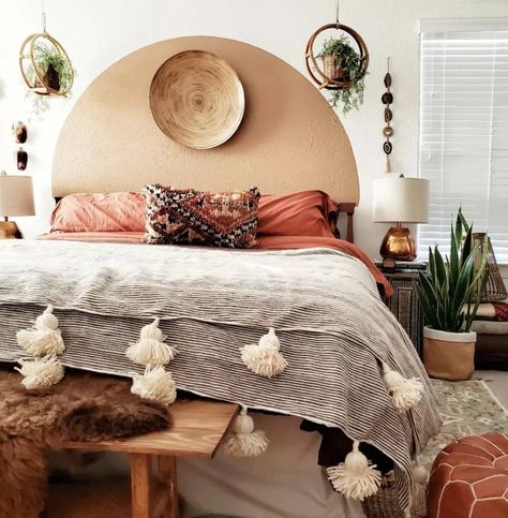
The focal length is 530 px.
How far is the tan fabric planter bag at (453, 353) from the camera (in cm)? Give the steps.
Edges: (449, 331), (449, 380)
Actual size ≈ 25.6 cm
Size in the image = 380 - 331 = 49 px
Depth = focal length × actual size / size in the image = 530 × 25.6 / 49 = 276.9 cm
